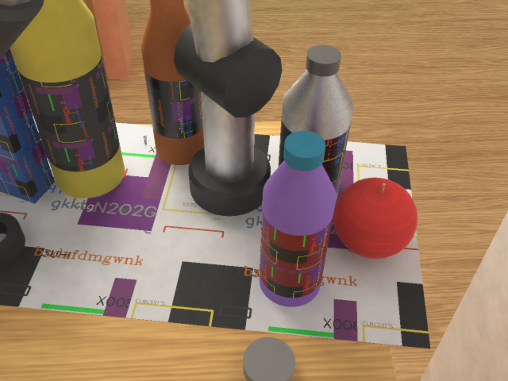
Edge to edge, the bottle seen at [296, 222] spans 6 centimeters.
